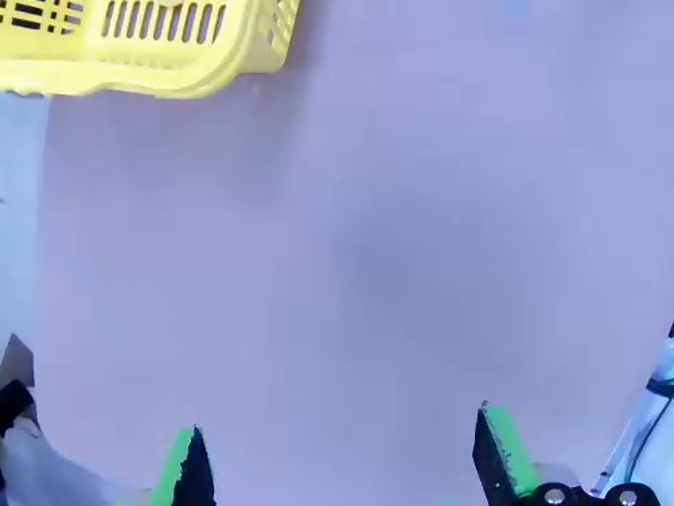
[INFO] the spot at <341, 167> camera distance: 370 mm
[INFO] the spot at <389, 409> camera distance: 404 mm
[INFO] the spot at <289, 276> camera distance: 393 mm
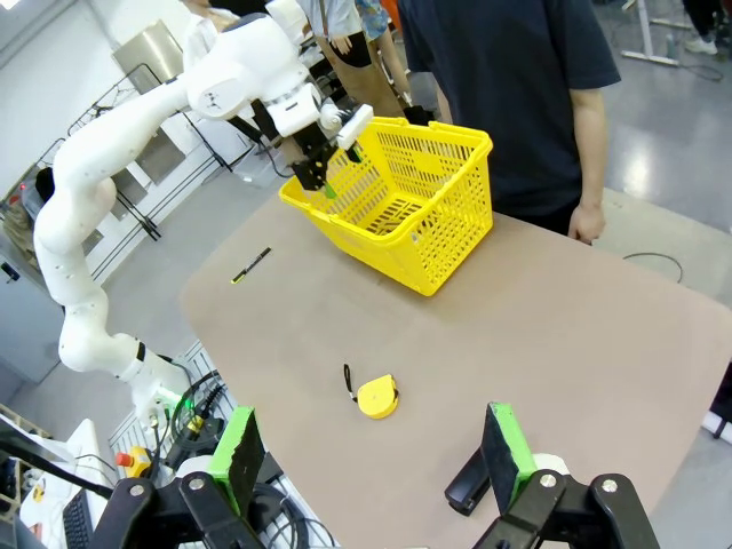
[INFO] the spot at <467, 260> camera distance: 719 mm
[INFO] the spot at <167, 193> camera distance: 4218 mm
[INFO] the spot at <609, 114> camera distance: 2147 mm
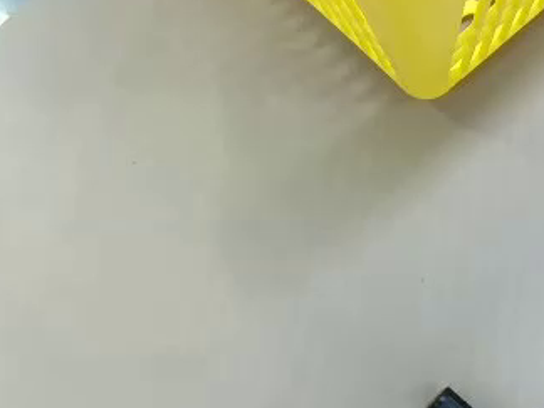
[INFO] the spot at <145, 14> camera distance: 303 mm
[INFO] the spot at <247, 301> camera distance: 256 mm
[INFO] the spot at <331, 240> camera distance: 253 mm
